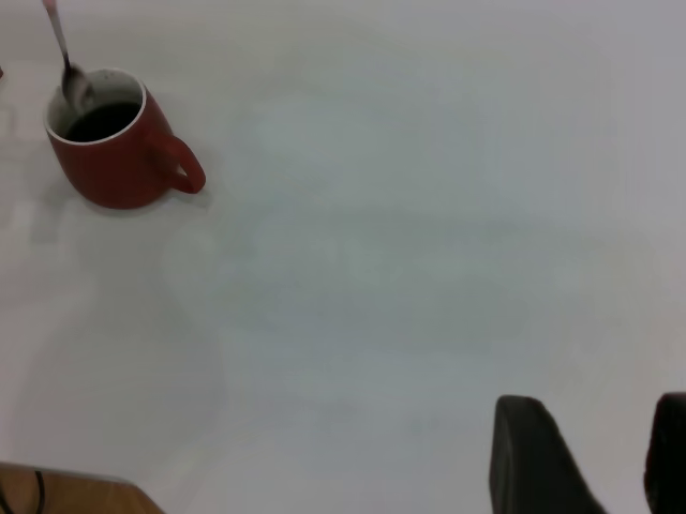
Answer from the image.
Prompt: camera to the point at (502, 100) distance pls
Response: 644 mm

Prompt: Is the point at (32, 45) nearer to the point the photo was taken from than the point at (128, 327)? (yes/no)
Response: no

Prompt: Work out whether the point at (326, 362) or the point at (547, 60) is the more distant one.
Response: the point at (547, 60)

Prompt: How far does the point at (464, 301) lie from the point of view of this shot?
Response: 532 mm

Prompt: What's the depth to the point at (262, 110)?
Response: 641 mm

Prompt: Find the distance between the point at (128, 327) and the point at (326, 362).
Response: 163 mm

